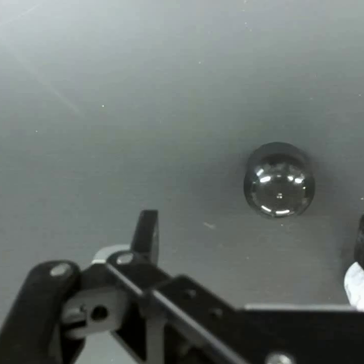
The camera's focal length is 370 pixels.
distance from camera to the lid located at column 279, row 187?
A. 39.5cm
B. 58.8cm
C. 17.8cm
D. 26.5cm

D

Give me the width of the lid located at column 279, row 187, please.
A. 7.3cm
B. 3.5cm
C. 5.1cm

C

